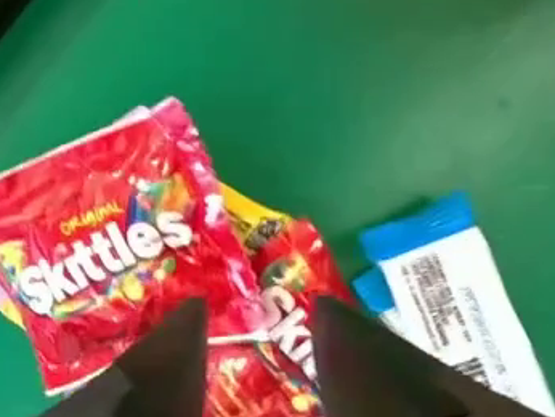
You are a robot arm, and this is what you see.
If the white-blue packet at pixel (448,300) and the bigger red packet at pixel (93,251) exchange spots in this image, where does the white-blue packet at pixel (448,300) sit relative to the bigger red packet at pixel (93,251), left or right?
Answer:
left
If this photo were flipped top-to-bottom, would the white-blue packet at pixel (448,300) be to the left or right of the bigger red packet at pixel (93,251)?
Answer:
right
